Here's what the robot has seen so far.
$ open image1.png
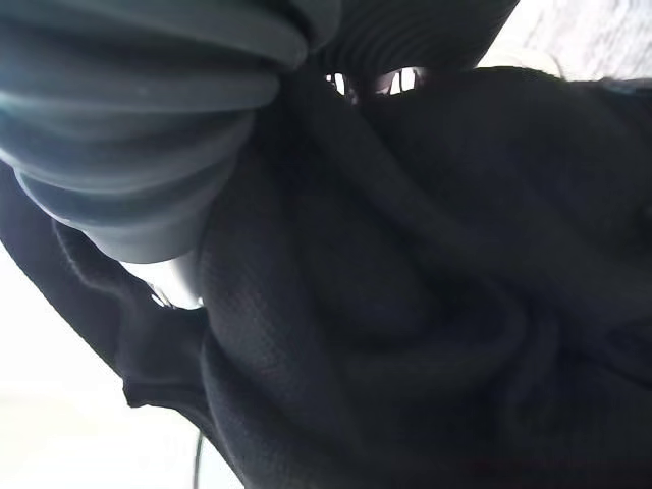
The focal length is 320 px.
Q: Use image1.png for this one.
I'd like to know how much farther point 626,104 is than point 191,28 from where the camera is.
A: 5.1 centimetres
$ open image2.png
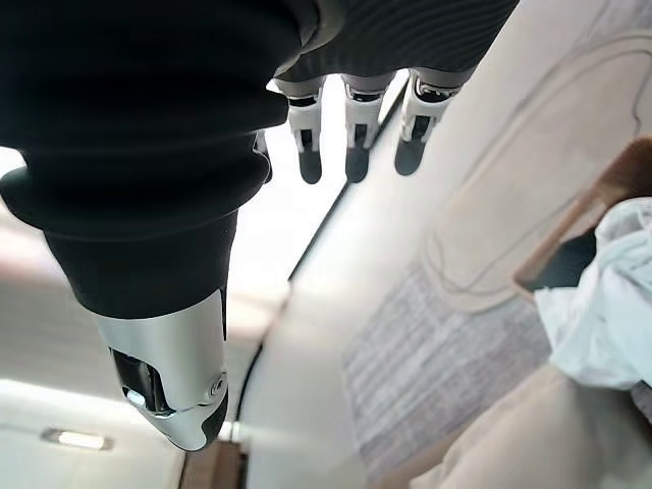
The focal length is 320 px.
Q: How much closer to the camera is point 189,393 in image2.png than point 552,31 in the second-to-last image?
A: 55.0 centimetres
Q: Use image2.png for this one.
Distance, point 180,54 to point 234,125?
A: 1.1 centimetres
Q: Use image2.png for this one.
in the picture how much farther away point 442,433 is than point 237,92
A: 71.4 centimetres
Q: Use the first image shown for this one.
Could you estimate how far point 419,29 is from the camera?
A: 8.0 centimetres
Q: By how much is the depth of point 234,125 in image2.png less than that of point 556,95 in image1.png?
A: 2.6 centimetres
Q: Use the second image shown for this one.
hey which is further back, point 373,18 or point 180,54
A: point 373,18
